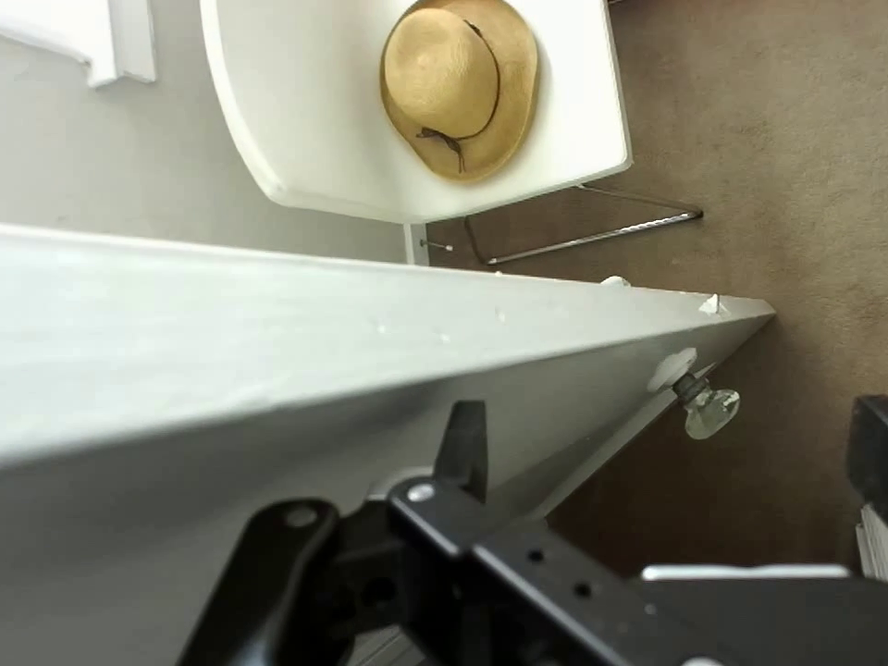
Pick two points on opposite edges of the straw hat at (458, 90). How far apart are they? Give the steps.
Real size: about 25.0 cm
Opposite edges: (382, 90), (534, 90)
Apparent size = 534 - 382 = 152 px
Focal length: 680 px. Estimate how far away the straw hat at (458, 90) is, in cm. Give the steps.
Distance from the camera = focal length * real size / apparent size = 680 * 25.0 / 152 = 111.8 cm
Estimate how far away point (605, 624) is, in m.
0.08
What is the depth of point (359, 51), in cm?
117.1
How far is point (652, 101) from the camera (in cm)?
158.6
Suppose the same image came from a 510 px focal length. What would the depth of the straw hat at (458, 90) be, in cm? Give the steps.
Distance from the camera = focal length * real size / apparent size = 510 * 25.0 / 152 = 83.9 cm
